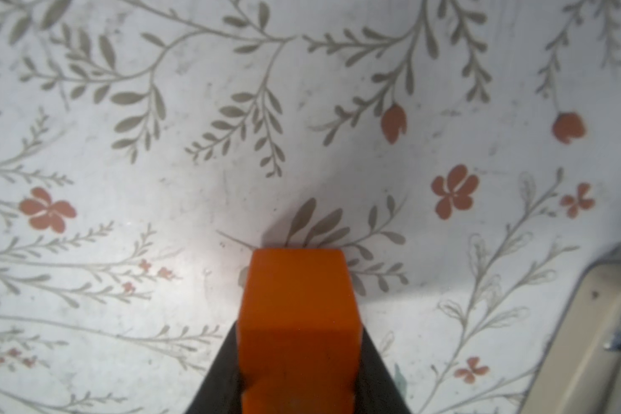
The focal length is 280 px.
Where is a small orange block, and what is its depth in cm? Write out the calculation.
Pixel: (298, 318)
Edge pixels: (238, 341), (361, 341)
Size in pixels = 361 − 238 = 123 px
Actual size ≈ 3.1 cm
Depth = focal length × actual size ÷ size in pixels = 280 × 3.1 ÷ 123 = 7.1 cm
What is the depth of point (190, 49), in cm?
7.6
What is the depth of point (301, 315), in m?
0.07
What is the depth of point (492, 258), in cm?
10.3
